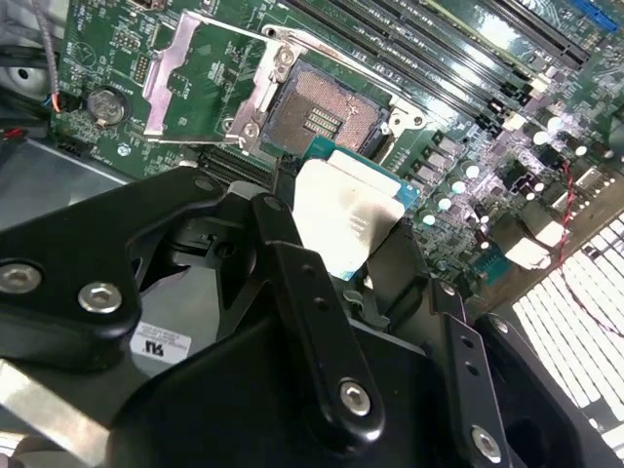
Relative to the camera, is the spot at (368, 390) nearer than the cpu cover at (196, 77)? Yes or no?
yes
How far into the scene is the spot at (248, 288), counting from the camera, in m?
approximately 0.10 meters
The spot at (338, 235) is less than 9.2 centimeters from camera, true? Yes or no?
no
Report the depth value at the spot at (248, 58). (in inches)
approximately 8 inches
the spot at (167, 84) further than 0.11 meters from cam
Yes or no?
yes
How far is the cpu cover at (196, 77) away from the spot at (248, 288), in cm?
approximately 16 centimeters
